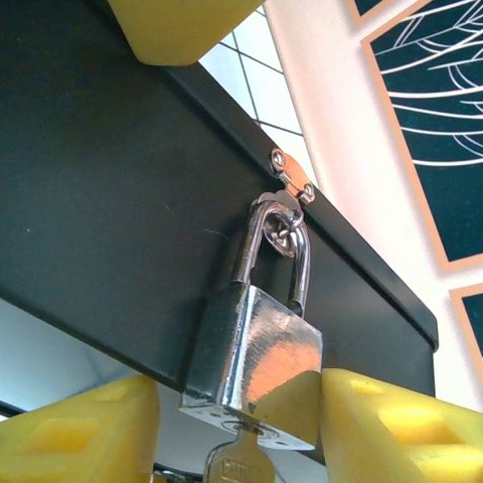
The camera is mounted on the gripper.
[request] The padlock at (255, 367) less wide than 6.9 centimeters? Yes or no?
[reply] Yes.
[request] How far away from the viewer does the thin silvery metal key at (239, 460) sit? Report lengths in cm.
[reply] 8.3 centimeters.
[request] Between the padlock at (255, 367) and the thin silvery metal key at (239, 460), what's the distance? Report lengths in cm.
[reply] 2.0 centimeters.
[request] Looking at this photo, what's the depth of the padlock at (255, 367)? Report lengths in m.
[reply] 0.084 meters.
